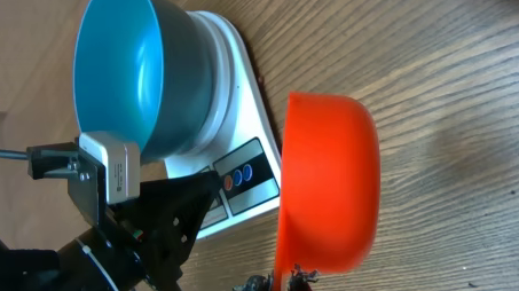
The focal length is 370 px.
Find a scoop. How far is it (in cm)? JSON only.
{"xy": [331, 177], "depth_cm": 10.3}
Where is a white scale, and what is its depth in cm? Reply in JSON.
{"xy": [235, 146], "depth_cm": 34.1}
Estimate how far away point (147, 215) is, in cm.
26.9
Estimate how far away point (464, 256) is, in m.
0.239
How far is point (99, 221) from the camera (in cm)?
25.0
